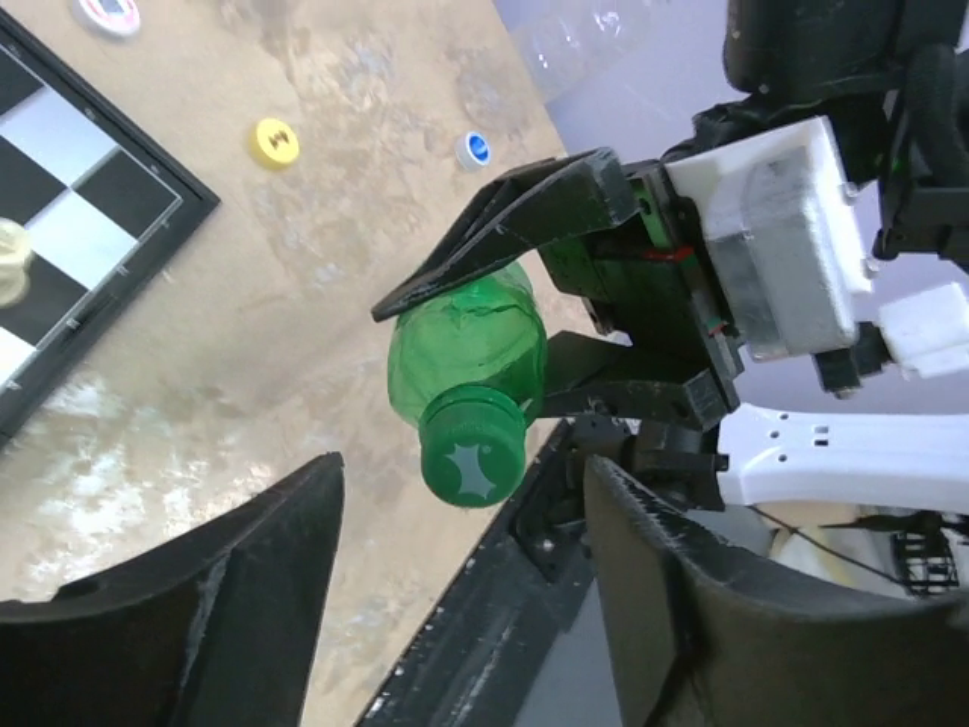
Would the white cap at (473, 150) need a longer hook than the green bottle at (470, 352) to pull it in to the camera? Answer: yes
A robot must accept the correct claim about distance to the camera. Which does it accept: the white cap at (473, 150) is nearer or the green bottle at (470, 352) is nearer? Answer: the green bottle is nearer
